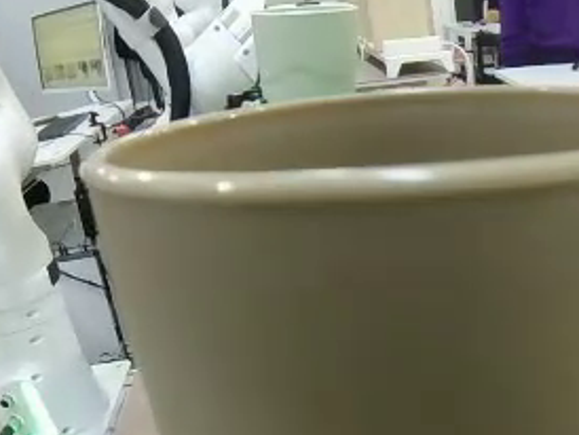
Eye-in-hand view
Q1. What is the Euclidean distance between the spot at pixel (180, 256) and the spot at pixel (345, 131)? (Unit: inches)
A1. Estimated: 2.5 inches.

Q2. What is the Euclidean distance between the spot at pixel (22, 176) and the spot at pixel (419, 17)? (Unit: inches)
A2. Estimated: 72.6 inches.

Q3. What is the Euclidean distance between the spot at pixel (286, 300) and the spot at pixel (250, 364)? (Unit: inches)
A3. Estimated: 0.3 inches.

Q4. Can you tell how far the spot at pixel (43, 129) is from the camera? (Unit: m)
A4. Its depth is about 2.992 meters.

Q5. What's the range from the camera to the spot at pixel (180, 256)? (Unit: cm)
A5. The spot at pixel (180, 256) sits about 6.5 centimeters away.

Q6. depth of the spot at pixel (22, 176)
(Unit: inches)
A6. Its depth is about 32.8 inches.

